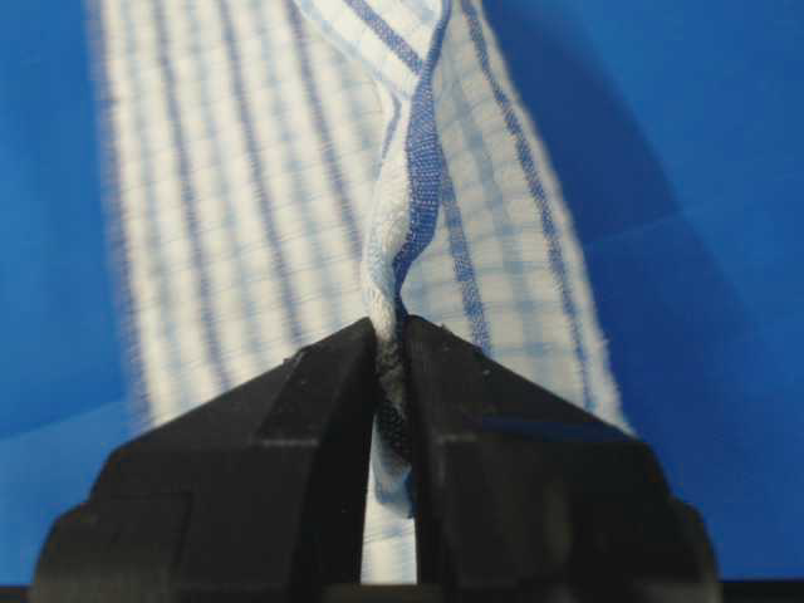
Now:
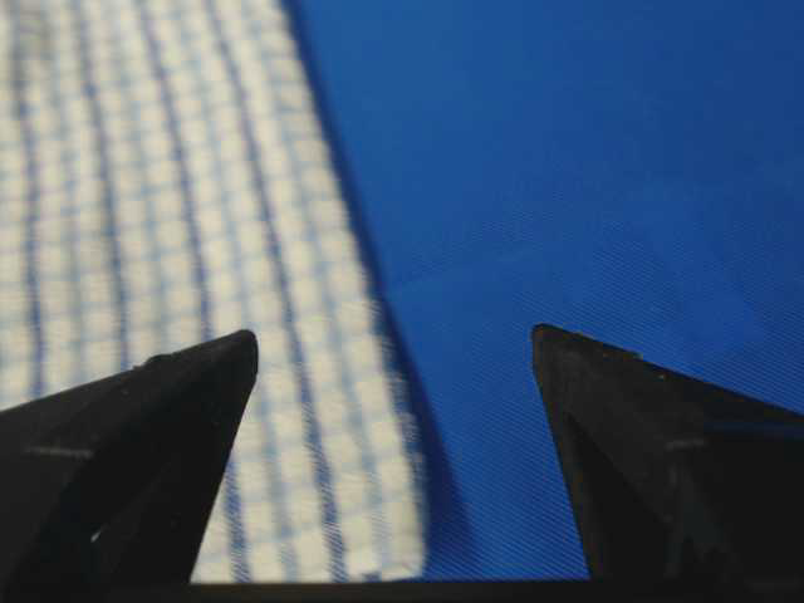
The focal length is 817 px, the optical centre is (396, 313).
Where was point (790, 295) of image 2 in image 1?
out of view
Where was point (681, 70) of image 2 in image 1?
out of view
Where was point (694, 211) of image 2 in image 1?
out of view
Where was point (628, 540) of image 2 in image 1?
on the gripper
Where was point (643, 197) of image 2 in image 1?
out of view
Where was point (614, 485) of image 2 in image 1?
on the gripper
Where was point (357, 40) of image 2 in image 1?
out of view
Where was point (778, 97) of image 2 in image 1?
out of view
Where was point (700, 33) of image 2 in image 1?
out of view
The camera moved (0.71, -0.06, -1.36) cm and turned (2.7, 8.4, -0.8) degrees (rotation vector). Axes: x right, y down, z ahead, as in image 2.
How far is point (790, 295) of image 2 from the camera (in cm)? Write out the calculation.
Match in image 1: out of view, so can't triangulate
Depth by eye ≈ 23.6 cm
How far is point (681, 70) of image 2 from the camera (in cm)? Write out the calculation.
Match in image 1: out of view, so can't triangulate
Depth by eye ≈ 27.7 cm
